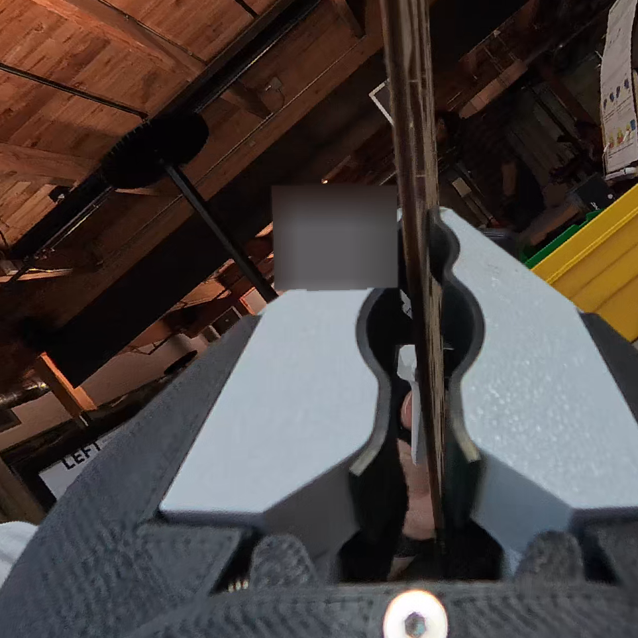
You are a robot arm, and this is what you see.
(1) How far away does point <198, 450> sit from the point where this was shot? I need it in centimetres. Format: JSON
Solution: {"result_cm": 7.9}
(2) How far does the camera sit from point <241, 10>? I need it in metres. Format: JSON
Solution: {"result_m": 4.132}
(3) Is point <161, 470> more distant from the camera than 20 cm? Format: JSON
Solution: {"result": false}
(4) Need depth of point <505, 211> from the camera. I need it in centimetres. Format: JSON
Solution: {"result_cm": 457.8}
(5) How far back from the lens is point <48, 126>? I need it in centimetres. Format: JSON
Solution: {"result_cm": 414.3}
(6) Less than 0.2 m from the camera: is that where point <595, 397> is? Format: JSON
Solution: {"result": true}
